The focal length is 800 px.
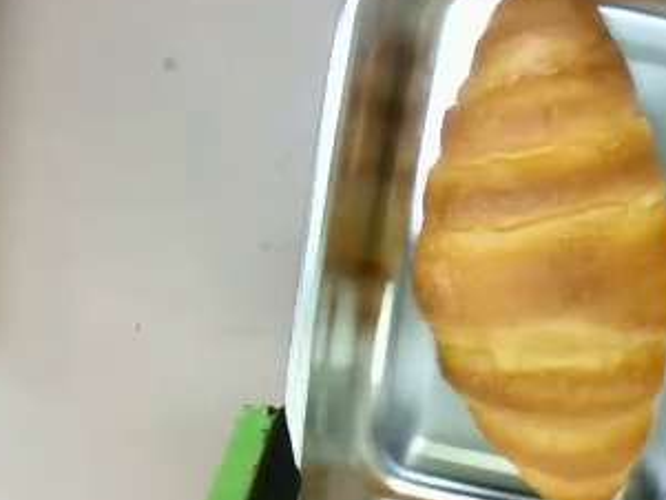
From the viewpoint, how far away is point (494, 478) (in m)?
0.24

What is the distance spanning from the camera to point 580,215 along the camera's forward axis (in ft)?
0.55

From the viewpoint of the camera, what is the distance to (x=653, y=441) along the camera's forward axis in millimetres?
229

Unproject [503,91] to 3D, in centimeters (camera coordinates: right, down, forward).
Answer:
(3.7, -3.5, 16.9)

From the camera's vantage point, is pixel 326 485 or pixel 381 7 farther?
pixel 326 485

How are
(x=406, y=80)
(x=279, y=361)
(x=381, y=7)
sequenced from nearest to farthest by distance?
1. (x=381, y=7)
2. (x=406, y=80)
3. (x=279, y=361)

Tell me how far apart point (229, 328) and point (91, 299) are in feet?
0.17

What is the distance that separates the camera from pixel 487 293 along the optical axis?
177mm

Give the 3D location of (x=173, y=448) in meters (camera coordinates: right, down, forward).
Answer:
(-0.057, 0.069, 0.273)

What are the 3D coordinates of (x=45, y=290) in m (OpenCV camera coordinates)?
(-0.101, 0.015, 0.269)

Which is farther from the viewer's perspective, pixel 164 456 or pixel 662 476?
pixel 164 456

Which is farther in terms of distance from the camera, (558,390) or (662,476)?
(662,476)

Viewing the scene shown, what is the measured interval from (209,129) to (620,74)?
0.405ft

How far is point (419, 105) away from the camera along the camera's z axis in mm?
217

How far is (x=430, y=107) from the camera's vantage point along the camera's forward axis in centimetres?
21.7

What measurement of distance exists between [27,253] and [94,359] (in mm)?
43

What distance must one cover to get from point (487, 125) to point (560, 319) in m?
0.05

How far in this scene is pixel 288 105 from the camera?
228mm

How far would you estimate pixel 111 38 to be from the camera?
0.24 m

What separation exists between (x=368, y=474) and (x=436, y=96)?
0.387ft

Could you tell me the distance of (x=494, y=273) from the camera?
6.90 inches

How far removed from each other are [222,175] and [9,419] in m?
0.14

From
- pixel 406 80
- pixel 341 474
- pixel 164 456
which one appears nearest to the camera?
pixel 406 80
